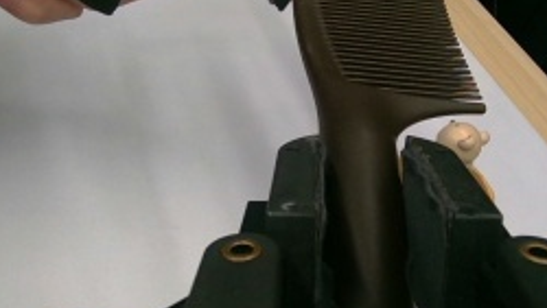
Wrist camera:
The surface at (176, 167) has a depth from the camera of 35cm.
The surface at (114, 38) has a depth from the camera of 42cm.
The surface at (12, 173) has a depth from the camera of 34cm.
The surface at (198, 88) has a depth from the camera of 40cm.
